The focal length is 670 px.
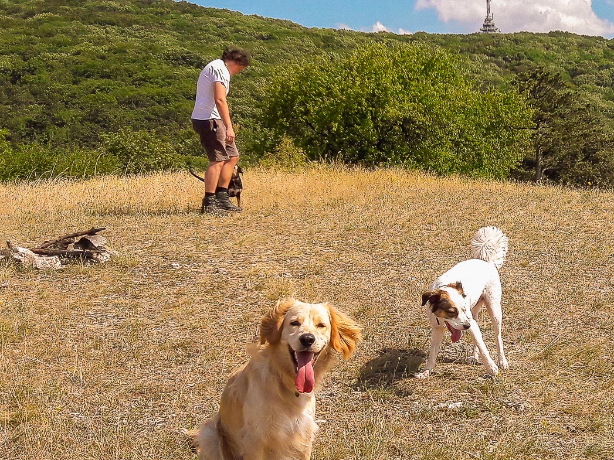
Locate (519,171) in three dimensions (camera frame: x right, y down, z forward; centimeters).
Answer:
(1680, -464, 5199)

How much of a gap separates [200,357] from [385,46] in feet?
71.2

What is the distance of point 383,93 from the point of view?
70.3 feet

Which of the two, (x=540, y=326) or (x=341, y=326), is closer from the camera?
(x=341, y=326)

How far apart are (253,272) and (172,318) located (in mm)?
1626

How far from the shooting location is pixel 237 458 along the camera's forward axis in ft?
11.1

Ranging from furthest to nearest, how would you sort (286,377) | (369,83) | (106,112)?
(106,112), (369,83), (286,377)

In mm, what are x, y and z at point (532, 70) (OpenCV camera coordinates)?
(19218, -13651, 56109)

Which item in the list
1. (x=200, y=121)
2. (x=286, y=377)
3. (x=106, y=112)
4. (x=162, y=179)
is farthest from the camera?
(x=106, y=112)

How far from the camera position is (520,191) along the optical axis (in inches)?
585

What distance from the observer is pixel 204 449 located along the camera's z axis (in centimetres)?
338

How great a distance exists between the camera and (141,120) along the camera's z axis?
199 feet

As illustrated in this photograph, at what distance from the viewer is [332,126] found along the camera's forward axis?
22.0m

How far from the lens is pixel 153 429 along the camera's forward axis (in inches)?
169

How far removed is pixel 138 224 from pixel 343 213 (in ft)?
11.2

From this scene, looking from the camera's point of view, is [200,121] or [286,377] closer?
[286,377]

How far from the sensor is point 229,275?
7772mm

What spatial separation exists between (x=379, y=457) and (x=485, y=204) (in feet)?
30.9

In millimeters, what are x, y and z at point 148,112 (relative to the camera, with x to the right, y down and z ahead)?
(-14630, -10875, 62581)

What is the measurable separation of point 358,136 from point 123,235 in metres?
13.2

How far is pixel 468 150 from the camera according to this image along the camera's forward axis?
24357 mm

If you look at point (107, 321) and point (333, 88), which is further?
point (333, 88)

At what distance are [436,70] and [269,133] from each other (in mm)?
6734
